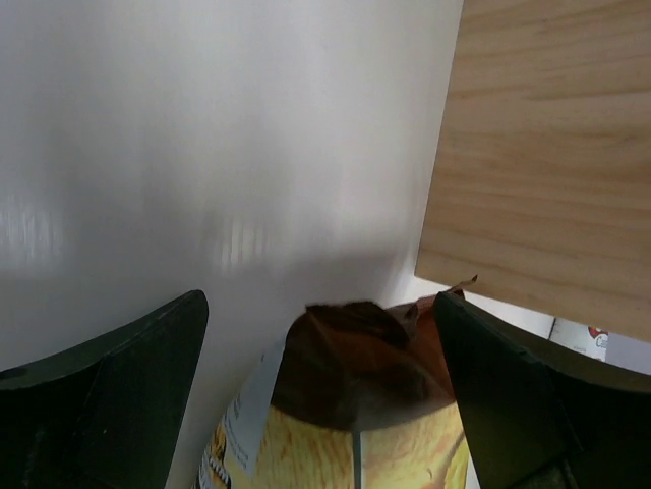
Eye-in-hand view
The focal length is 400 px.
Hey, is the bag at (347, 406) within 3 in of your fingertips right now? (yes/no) Yes.
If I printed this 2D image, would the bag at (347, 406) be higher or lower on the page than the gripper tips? Lower.
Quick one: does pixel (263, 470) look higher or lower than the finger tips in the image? Lower.
